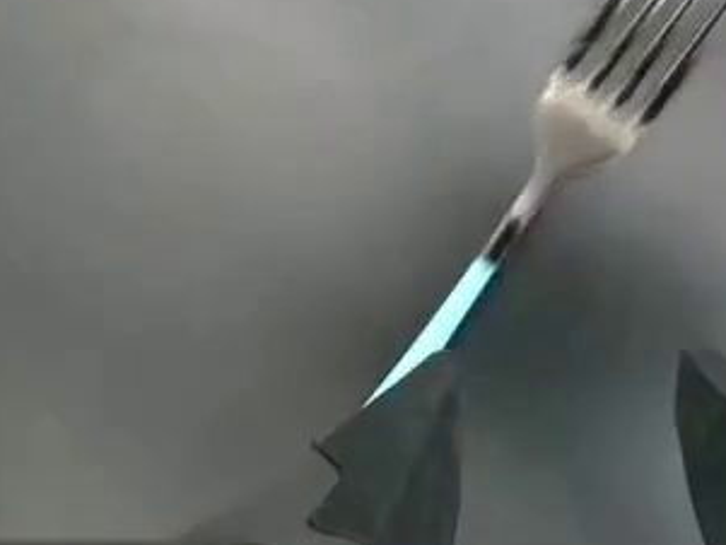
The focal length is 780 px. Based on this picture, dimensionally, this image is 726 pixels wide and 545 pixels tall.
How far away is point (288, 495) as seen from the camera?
6.7cm

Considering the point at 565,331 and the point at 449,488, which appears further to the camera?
the point at 565,331

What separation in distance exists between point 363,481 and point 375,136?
3.96 inches

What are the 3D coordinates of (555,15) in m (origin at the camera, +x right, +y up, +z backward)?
(0.038, 0.051, -0.149)

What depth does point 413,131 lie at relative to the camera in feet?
0.514

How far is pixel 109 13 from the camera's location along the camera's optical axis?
0.167 meters

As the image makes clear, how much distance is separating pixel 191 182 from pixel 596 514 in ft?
0.351

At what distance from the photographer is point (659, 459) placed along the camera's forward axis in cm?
15.2

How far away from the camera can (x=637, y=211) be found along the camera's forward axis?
14.9 cm

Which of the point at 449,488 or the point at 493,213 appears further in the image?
the point at 493,213

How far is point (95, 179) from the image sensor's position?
170mm

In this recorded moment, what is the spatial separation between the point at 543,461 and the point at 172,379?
0.257 feet

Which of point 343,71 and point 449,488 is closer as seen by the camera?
point 449,488

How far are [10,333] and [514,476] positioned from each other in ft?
0.357

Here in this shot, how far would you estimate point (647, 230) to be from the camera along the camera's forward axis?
149 millimetres

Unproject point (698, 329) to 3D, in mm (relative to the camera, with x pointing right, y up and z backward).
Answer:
(67, -12, -149)

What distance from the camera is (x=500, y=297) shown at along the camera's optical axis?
0.156 metres

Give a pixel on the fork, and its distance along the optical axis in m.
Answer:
[548, 184], 0.152 m
